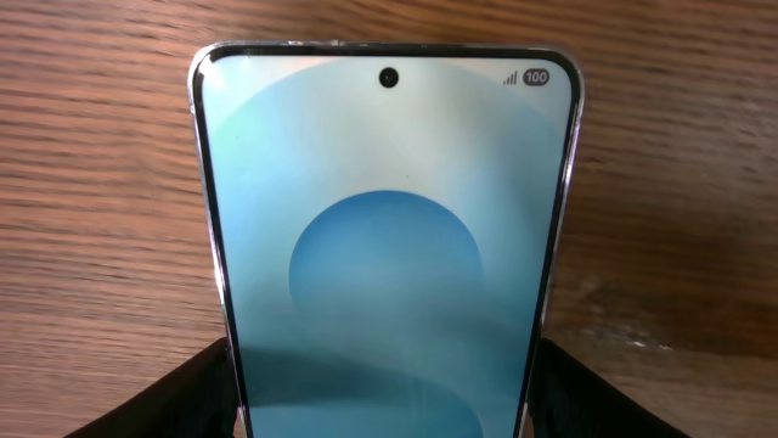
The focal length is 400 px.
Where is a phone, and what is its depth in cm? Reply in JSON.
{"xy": [387, 150], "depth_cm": 7.1}
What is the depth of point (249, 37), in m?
0.08
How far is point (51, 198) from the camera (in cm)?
8.7
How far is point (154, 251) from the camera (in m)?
0.09
